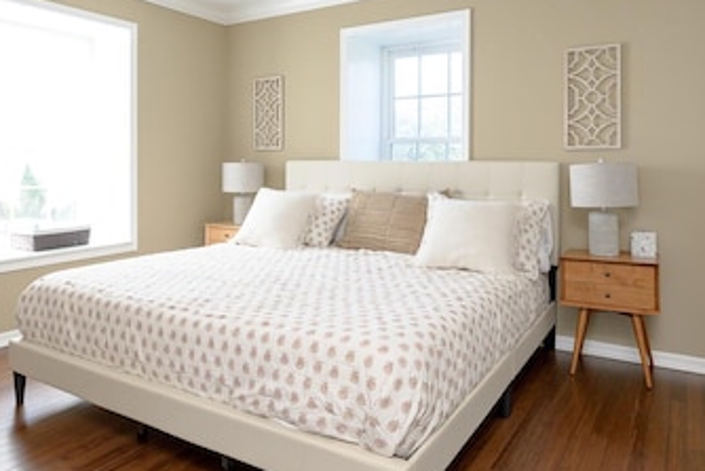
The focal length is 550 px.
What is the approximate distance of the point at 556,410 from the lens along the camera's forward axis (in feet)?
9.39

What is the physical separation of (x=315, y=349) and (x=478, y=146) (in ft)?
7.98

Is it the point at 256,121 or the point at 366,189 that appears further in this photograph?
the point at 256,121

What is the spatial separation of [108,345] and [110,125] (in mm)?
2519

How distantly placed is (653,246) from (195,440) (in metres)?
2.63

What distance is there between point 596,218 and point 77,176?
3.81 meters

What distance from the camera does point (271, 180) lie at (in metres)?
4.88

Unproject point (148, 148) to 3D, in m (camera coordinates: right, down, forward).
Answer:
(-1.69, -0.74, 4.43)

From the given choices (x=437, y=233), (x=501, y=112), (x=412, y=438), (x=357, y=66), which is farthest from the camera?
(x=357, y=66)

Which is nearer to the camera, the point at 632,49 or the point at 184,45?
the point at 632,49

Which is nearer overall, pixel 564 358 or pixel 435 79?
pixel 564 358

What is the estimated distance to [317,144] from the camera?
15.0 ft

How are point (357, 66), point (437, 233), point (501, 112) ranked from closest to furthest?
point (437, 233) < point (501, 112) < point (357, 66)

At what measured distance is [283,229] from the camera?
3.67 metres

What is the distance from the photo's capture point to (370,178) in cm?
415

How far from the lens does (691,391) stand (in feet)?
10.1

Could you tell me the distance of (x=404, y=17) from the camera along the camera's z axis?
399 centimetres

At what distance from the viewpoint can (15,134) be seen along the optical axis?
3.89 meters

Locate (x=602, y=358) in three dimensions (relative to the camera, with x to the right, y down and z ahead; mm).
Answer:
(1547, 721, 3585)

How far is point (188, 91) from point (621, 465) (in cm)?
408

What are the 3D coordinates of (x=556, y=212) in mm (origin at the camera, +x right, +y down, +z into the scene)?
(1287, -176, 3515)

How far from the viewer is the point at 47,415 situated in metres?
2.74

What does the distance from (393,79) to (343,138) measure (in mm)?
781
